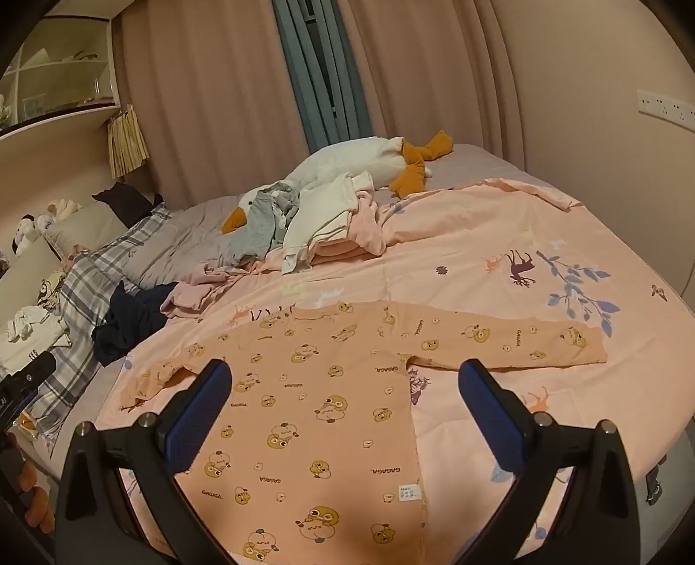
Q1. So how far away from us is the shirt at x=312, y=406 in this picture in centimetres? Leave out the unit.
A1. 37.2

